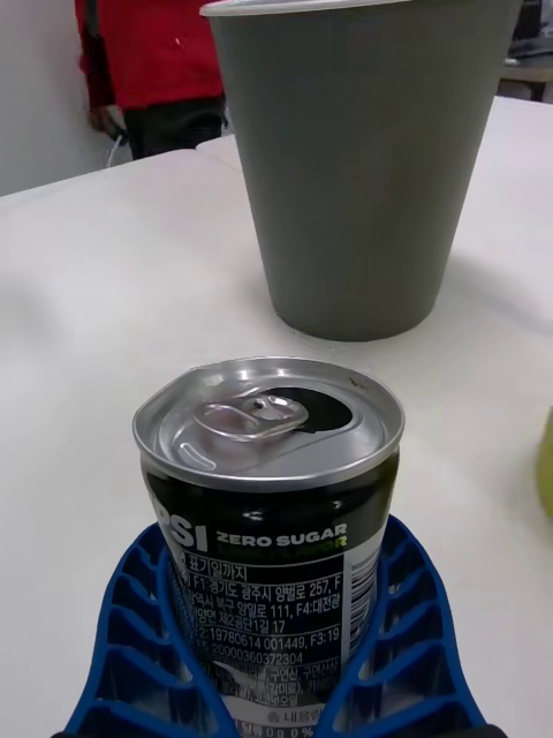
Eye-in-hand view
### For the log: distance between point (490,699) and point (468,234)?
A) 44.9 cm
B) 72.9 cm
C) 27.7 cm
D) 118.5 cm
A

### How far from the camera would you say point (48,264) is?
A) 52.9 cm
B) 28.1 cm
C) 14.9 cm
A

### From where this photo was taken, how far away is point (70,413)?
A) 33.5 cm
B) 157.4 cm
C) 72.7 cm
A

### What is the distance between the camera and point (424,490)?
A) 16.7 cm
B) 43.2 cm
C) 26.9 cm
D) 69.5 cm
C

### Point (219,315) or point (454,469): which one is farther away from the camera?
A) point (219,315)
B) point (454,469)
A

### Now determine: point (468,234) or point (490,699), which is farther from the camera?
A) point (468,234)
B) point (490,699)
A

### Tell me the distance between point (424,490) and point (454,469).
2.6 cm

